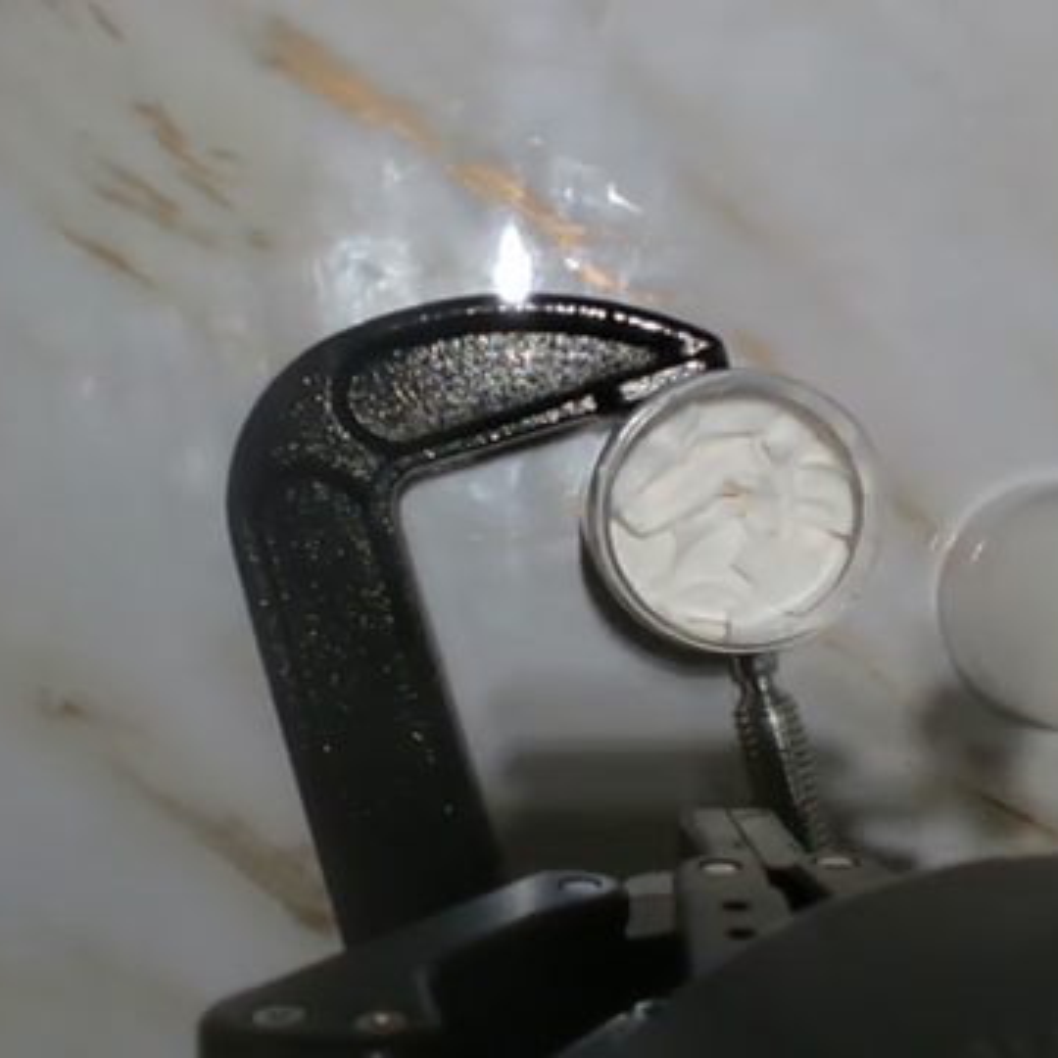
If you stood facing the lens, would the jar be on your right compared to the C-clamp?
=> No
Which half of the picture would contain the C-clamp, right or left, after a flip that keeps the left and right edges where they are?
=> Left
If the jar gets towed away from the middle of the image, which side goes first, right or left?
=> Right
